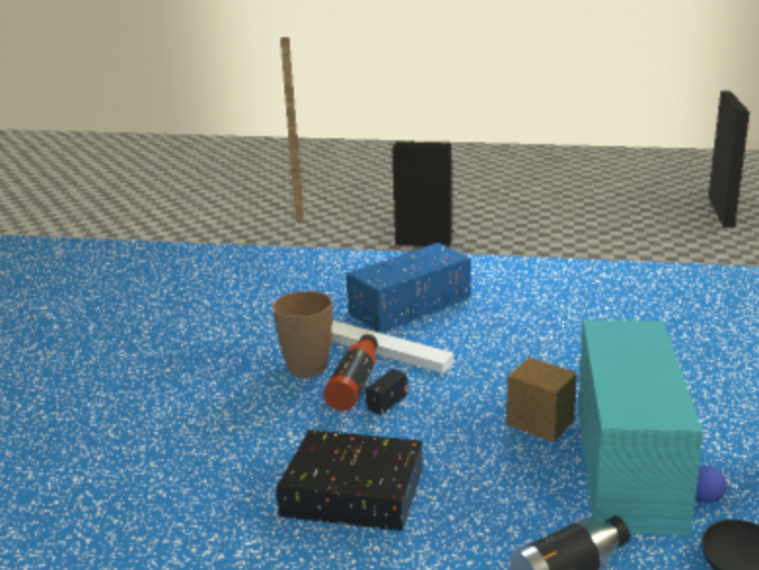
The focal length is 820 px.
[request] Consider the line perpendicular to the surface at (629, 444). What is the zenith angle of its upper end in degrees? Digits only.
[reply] 90
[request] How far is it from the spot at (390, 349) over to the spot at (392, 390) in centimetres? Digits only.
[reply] 13.5
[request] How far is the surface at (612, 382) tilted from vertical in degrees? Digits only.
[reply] 90
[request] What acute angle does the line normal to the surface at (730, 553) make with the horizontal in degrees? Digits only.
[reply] 90
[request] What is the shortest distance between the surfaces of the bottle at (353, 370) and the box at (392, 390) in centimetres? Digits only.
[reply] 1.1
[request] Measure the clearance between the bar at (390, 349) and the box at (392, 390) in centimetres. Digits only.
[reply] 7.4
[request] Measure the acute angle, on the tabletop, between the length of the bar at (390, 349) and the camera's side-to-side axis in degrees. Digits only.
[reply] 33
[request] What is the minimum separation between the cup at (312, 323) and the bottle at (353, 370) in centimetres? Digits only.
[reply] 2.4
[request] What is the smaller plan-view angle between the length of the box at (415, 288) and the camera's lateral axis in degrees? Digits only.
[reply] 36
